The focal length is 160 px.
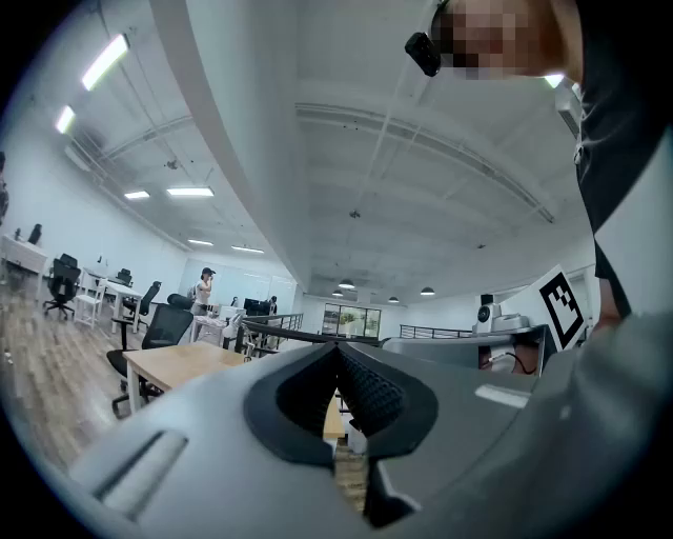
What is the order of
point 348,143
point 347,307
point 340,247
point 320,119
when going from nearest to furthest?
point 320,119, point 348,143, point 340,247, point 347,307

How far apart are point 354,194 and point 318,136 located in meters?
1.38

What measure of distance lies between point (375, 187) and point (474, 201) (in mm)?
2126

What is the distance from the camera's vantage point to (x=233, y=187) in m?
1.20

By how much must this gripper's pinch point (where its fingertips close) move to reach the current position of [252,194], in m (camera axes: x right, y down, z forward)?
(-0.766, -0.709, 1.169)

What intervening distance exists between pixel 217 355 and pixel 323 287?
588.6 centimetres

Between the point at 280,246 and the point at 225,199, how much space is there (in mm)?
2662

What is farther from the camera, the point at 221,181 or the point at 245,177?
the point at 221,181

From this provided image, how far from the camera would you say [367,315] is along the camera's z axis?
21.840ft

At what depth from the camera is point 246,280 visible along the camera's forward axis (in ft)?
17.87

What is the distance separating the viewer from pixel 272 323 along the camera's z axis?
3.24 m

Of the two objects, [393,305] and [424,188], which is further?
[393,305]

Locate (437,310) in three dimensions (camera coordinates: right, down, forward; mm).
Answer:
(3956, 1713, 5427)

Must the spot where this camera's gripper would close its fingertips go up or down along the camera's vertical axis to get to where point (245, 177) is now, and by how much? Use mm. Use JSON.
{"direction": "up", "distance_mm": 767}

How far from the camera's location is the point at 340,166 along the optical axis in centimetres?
248.6

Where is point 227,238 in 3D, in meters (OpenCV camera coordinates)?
(-4.395, -1.119, 5.662)

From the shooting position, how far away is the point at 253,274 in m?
5.59

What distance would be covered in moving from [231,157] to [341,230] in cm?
373.0

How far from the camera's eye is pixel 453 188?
7.919ft

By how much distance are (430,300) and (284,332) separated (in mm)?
6160

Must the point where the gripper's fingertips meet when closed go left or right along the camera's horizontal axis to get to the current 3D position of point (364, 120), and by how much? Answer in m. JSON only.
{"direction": "right", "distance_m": 0.345}

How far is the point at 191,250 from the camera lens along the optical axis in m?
5.06

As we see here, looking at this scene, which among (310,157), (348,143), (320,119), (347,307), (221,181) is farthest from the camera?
(347,307)

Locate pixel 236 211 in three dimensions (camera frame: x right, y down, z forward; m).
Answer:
(-2.880, -1.585, 4.000)

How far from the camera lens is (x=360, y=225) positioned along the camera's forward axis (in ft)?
13.65

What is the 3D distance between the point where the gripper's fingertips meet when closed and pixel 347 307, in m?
6.73

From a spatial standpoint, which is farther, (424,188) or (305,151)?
(424,188)
